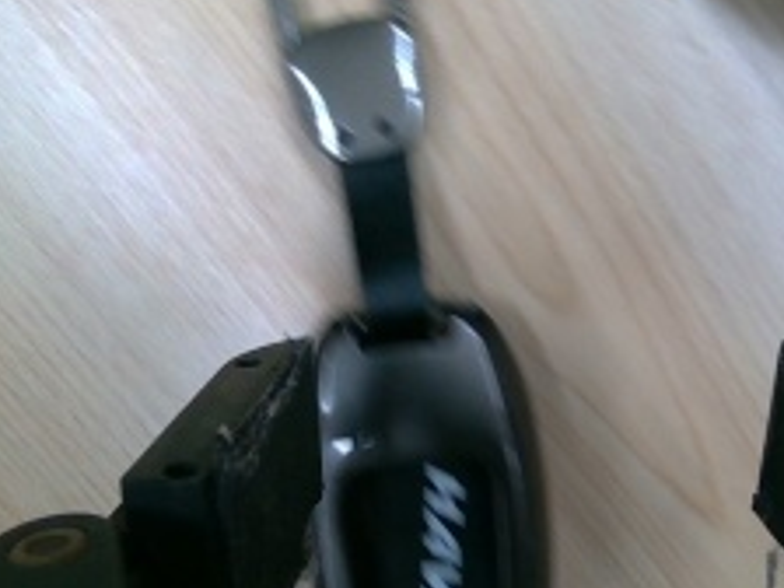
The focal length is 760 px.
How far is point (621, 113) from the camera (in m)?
0.127
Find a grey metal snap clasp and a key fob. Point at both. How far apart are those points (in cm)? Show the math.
Grey metal snap clasp: pixel (351, 61), depth ≈ 11.5 cm
Key fob: pixel (428, 519), depth ≈ 12.1 cm
Gap in the image plane ≈ 7.1 cm
Depth gap = 12.1 - 11.5 = 0.6 cm
Distance = √(gap in the image plane² + depth gap²) = √(7.1² + 0.6²) = 7.1 cm
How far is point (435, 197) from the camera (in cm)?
12.9
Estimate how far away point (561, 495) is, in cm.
14.0
